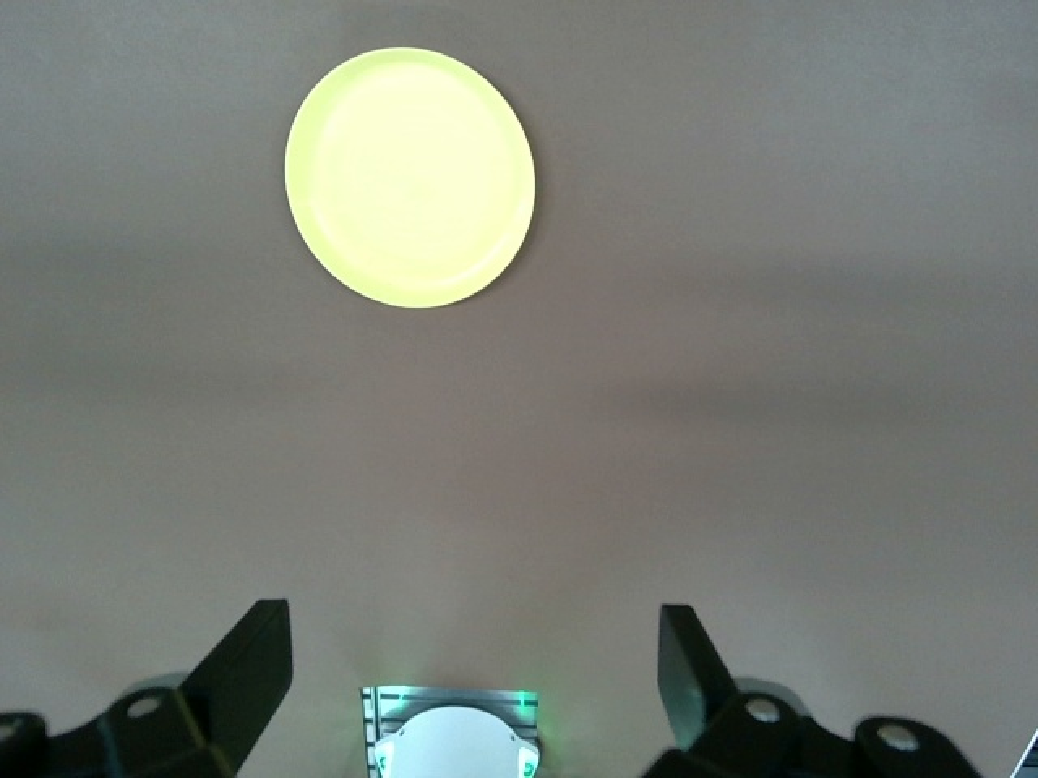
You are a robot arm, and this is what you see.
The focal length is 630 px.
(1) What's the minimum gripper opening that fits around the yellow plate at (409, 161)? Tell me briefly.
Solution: Close to 18.6 cm.
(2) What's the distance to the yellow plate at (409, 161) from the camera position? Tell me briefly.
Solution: About 47.1 cm from the camera.
